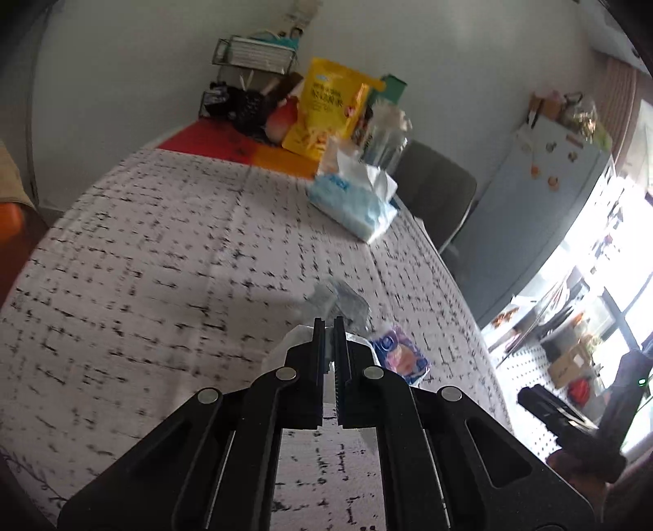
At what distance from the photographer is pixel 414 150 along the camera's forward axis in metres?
0.924

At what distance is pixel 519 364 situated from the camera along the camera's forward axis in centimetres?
150.5

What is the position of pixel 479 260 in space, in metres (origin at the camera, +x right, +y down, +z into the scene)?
(0.808, -0.008, 1.145)

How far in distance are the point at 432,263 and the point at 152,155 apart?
60.5 centimetres

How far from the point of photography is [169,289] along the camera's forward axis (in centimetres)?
21.5

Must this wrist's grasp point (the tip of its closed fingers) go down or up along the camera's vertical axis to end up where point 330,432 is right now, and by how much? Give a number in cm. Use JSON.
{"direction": "down", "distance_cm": 10.7}

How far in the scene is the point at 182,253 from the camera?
254 millimetres

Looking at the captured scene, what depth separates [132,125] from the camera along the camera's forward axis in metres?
0.674

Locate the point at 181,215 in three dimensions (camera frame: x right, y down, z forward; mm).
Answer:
(-198, -64, 298)

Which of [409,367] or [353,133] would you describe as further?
[353,133]

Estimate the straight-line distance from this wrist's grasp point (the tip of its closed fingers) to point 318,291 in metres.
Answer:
0.096

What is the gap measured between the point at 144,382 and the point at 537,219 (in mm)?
1336

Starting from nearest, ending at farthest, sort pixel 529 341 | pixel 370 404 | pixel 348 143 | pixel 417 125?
1. pixel 370 404
2. pixel 348 143
3. pixel 417 125
4. pixel 529 341

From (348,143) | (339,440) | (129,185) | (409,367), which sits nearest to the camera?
(339,440)

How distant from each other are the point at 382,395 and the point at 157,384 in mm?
178

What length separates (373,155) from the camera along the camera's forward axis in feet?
2.032

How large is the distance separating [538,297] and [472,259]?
1.660 ft

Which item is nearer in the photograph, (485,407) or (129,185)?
(485,407)

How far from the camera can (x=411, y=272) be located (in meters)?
0.407

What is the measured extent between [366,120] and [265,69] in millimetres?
374

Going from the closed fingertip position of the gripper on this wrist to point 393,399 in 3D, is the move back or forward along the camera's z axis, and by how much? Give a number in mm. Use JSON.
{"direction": "back", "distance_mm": 67}

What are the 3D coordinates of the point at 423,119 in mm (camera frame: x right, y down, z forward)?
(411, -602, 886)

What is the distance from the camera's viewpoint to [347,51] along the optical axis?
26.36 inches

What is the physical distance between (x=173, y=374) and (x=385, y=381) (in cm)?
17.5

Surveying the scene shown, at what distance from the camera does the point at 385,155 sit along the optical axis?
1.994 feet

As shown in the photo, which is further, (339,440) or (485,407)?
(485,407)

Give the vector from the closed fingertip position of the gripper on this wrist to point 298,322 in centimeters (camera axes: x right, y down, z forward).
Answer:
(-2.8, 2.7, 12.1)
